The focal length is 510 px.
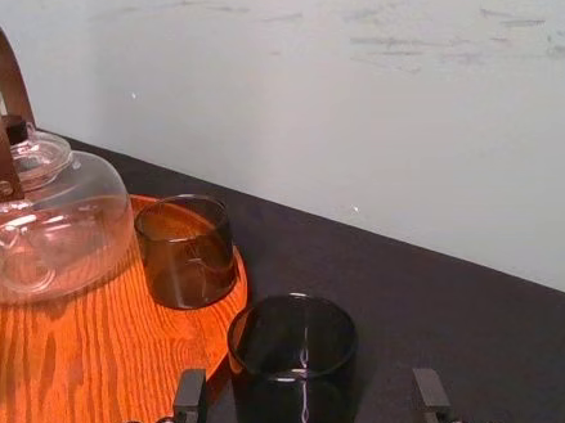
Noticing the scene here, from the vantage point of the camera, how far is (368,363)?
0.30m

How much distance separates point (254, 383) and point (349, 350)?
0.177 feet

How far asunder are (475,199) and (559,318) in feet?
0.34

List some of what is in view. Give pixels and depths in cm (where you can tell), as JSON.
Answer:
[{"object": "round wooden tray", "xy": [44, 352], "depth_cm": 32.0}, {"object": "dark smoked glass", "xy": [294, 373]}]

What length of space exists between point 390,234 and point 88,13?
0.42 metres

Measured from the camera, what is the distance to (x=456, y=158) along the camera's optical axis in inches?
15.07

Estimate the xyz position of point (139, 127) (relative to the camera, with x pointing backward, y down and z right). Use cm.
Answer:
(-60.1, -9.8, -16.7)

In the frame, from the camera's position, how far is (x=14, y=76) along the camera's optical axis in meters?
0.40

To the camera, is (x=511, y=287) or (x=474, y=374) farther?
(x=511, y=287)

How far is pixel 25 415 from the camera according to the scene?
0.28 metres

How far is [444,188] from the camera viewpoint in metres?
0.40

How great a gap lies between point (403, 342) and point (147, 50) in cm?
40.2

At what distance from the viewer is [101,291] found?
375mm

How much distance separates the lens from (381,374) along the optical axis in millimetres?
295

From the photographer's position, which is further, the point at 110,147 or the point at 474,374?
the point at 110,147

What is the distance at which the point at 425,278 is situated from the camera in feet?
1.24

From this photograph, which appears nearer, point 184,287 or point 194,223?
point 184,287

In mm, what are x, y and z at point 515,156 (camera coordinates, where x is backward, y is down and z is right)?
(-356, -39, 165)
